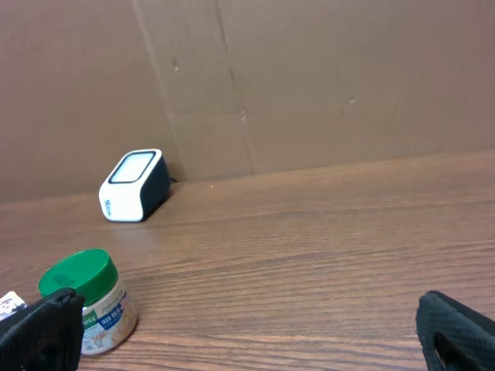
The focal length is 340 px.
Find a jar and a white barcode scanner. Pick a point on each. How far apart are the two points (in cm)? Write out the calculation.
Jar: at (86, 272), depth: about 31.3 cm
White barcode scanner: at (133, 192), depth: about 55.2 cm
Difference across the image: about 8.2 cm
Depth difference = 55.2 - 31.3 = 23.9 cm
Straight-line distance = sqrt(difference across the image^2 + depth difference^2) = sqrt(8.2^2 + 23.9^2) = 25.3 cm
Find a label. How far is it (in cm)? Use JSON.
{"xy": [108, 315], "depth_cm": 31.8}
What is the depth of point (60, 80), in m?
0.66
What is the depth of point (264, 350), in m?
0.30
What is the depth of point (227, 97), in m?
0.61
